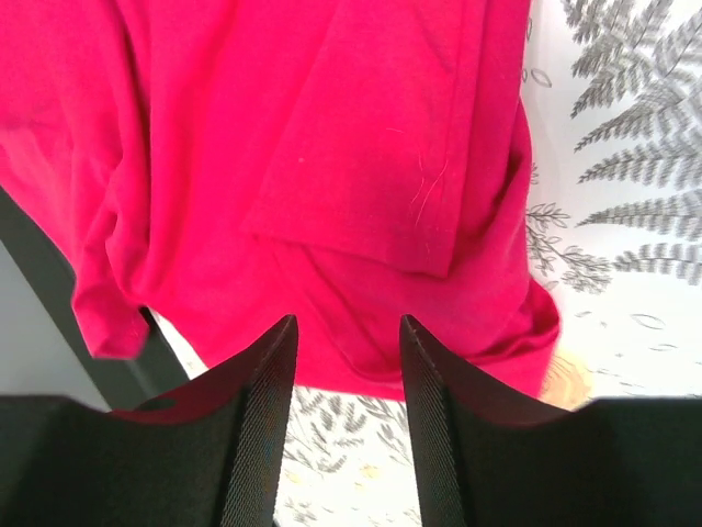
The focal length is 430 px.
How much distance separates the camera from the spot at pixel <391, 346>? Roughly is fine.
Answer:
Approximately 22 centimetres
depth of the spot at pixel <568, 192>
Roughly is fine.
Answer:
Approximately 17 centimetres
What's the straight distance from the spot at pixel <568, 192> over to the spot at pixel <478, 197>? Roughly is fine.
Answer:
Approximately 4 centimetres
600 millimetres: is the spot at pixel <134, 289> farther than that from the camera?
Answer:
No
